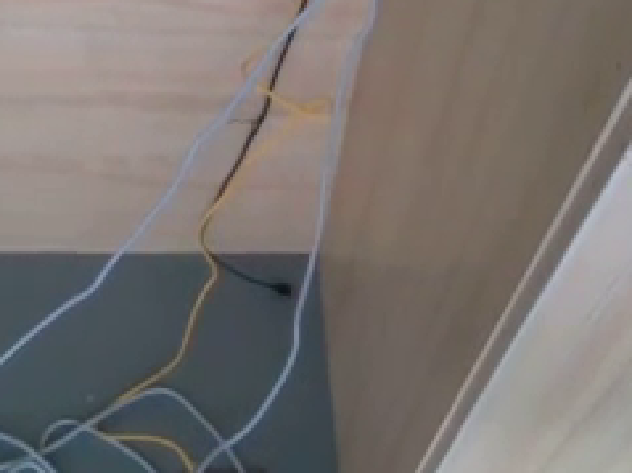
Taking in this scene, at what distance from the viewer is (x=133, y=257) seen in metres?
1.257

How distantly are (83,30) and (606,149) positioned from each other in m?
0.666

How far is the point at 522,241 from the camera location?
54.2 centimetres

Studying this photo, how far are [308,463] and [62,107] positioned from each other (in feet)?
1.740

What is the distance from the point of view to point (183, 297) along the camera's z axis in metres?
1.229

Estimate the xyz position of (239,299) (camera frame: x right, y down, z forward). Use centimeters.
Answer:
(-10.6, 8.7, 123.5)

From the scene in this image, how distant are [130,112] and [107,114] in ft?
0.097

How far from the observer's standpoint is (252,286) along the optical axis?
1252 millimetres

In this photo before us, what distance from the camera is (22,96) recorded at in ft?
3.331

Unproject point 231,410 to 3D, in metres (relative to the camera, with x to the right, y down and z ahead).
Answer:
(-0.109, 0.222, 1.151)

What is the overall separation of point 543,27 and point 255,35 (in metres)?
0.507

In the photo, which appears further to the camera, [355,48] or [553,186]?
[355,48]

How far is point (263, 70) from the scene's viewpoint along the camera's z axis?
1003mm

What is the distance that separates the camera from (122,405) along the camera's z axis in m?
1.138

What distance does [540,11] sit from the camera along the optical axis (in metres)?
0.514

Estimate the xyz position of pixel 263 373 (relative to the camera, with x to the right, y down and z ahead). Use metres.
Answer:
(-0.070, 0.180, 1.184)

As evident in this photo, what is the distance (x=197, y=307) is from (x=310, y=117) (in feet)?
1.075

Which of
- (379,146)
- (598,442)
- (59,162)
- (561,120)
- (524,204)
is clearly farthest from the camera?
(59,162)

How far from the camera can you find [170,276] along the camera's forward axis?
1245 mm

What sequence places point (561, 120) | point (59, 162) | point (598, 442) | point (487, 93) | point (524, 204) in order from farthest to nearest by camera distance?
point (59, 162) > point (598, 442) > point (487, 93) > point (524, 204) > point (561, 120)

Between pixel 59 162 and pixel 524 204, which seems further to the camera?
pixel 59 162

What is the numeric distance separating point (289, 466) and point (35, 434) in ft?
1.042
